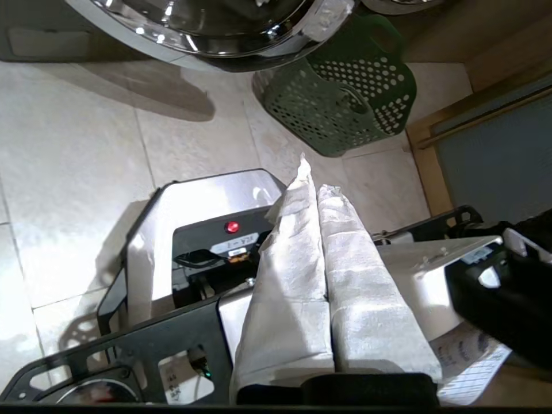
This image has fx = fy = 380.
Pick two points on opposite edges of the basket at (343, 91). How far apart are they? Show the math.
Real size ≈ 42.4 cm
Opposite edges: (288, 130), (402, 51)
Size in pixels = √((402 - 288)² + (130 - 51)²) = 139 px
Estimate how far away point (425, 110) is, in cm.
163.5
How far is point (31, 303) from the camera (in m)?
0.864
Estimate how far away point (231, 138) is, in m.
1.166
